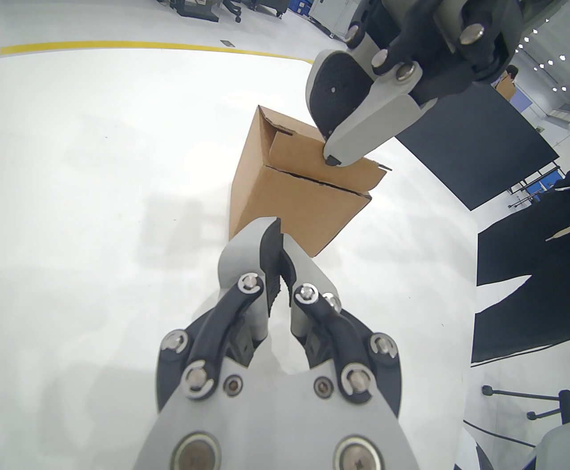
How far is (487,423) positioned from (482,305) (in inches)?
35.49

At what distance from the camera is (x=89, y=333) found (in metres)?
0.113

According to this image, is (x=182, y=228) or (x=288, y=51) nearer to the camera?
(x=182, y=228)

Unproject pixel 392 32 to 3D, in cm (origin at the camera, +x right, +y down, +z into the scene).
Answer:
(5.9, -10.6, 10.1)

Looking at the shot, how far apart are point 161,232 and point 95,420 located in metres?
0.117

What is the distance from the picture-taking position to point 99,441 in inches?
3.62

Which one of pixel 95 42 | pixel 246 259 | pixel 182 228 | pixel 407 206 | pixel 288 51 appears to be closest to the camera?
pixel 246 259

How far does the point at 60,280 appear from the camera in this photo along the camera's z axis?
0.120 m

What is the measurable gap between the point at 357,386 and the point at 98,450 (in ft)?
0.427

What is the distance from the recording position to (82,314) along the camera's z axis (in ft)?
0.383

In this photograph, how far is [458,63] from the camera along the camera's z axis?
0.226 feet

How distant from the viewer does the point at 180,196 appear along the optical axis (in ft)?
0.608

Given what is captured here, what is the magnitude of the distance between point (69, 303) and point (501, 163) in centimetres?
125.8

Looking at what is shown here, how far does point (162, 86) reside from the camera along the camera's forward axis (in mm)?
256

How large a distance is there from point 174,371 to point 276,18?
5.364 m

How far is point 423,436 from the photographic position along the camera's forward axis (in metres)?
0.161

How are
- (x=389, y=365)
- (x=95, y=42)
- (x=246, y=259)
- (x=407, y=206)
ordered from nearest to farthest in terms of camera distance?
(x=389, y=365) → (x=246, y=259) → (x=407, y=206) → (x=95, y=42)

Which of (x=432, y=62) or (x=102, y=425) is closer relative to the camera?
(x=432, y=62)

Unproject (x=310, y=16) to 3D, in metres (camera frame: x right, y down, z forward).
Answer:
(0.771, -5.329, 4.762)

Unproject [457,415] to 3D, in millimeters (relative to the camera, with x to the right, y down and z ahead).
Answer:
(174, 172, 186)

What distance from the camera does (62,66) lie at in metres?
0.207

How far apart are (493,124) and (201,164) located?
1108 millimetres
